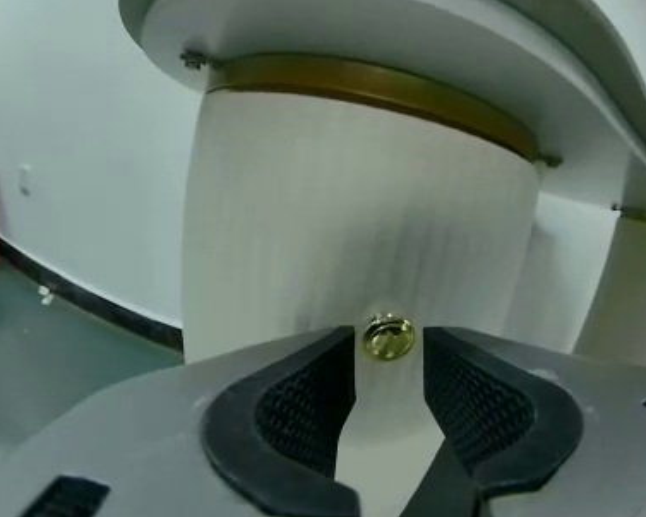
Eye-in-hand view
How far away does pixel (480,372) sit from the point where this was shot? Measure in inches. 3
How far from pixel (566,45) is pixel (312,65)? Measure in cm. 13
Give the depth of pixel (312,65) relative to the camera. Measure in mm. 117
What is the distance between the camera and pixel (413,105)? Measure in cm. 11
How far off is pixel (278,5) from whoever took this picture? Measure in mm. 79
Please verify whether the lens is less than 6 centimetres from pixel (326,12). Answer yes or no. No.
